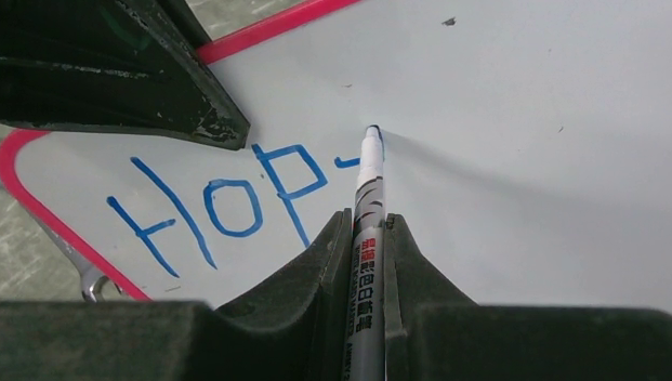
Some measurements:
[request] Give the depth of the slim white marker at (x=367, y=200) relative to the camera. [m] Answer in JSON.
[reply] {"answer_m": 0.152}
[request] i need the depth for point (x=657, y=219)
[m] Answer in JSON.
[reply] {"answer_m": 0.212}
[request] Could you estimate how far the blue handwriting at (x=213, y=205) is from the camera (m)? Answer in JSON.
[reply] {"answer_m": 0.211}
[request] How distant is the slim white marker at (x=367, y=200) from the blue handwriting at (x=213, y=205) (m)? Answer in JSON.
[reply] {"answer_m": 0.086}
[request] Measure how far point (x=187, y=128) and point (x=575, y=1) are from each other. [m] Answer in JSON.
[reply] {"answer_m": 0.144}
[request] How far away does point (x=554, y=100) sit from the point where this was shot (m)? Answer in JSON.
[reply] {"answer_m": 0.173}
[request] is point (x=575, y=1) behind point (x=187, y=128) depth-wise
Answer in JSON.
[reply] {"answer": false}
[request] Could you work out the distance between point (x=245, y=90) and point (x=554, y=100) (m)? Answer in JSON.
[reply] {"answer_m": 0.118}
